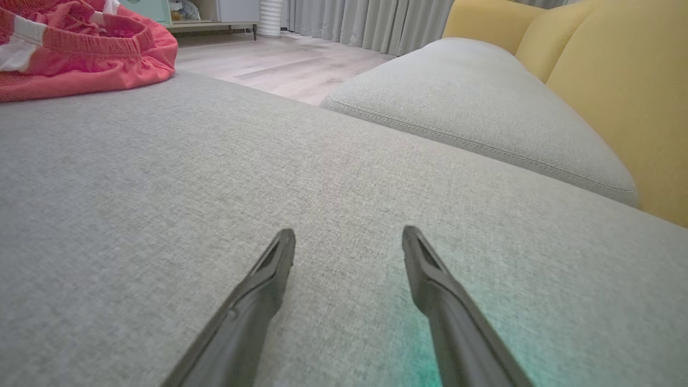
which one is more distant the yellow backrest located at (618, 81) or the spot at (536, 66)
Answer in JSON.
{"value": "spot at (536, 66)"}
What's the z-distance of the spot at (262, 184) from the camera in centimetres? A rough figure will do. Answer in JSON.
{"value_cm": 15}
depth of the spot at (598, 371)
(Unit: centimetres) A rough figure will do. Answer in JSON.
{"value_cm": 9}
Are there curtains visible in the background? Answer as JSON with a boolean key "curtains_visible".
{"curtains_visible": true}
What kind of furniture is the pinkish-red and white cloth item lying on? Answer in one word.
Sofa
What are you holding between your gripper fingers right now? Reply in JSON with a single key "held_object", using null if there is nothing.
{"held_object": null}
